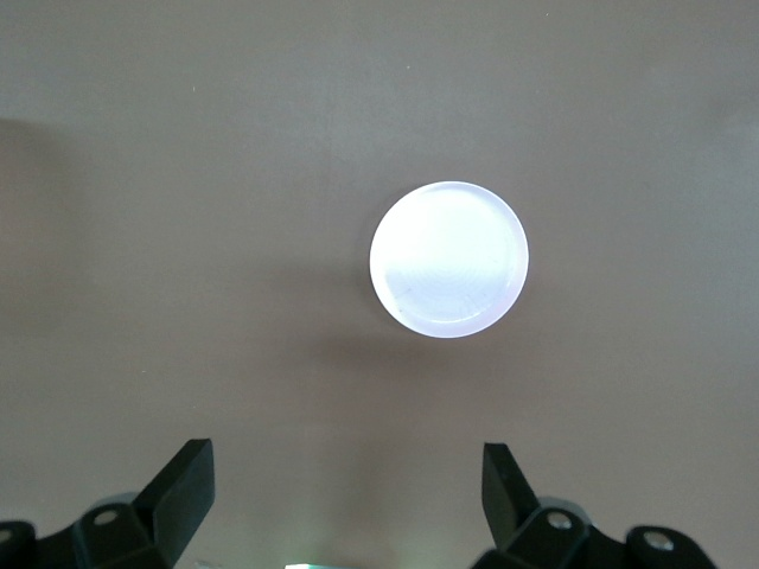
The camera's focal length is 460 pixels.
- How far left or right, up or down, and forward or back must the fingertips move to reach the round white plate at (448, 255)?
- right: 9.2 centimetres, up: 5.2 centimetres and forward: 38.7 centimetres
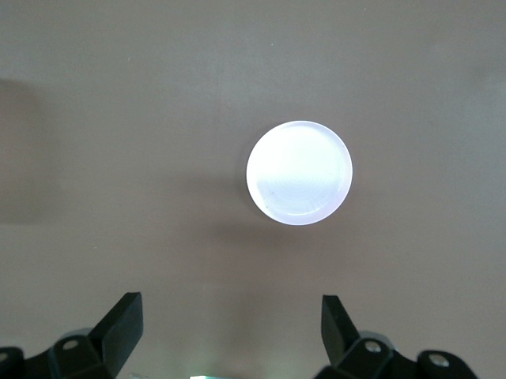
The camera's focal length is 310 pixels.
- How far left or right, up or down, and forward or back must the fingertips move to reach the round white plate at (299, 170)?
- right: 9.2 centimetres, up: 5.2 centimetres and forward: 38.6 centimetres
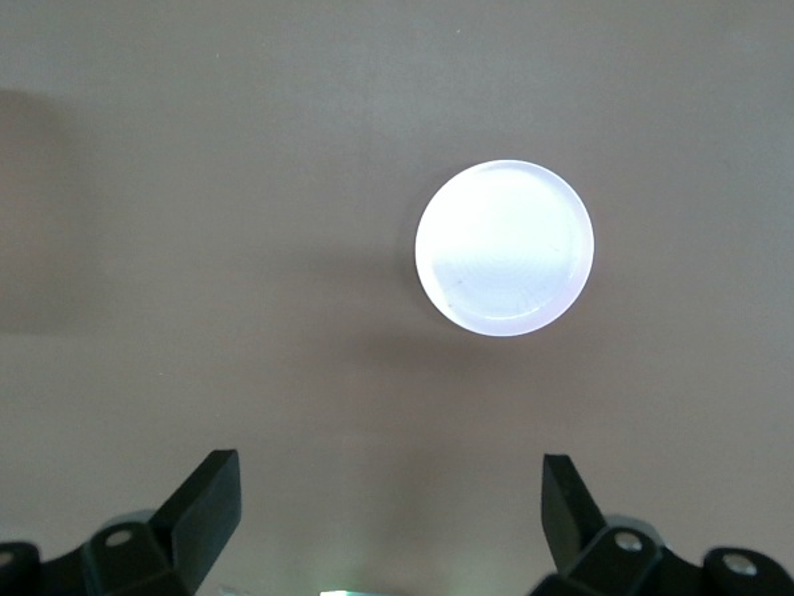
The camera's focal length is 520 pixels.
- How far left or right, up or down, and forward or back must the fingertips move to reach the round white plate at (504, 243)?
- right: 9.2 centimetres, up: 5.2 centimetres and forward: 38.6 centimetres
